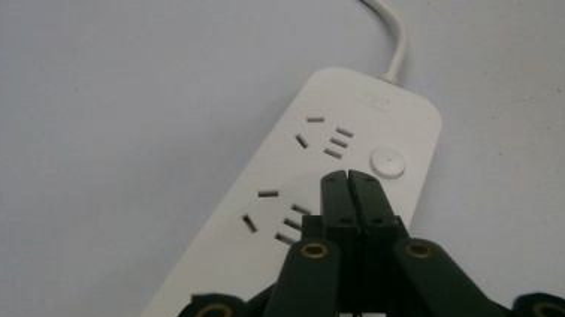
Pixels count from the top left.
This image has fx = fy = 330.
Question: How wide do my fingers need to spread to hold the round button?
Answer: 14 millimetres

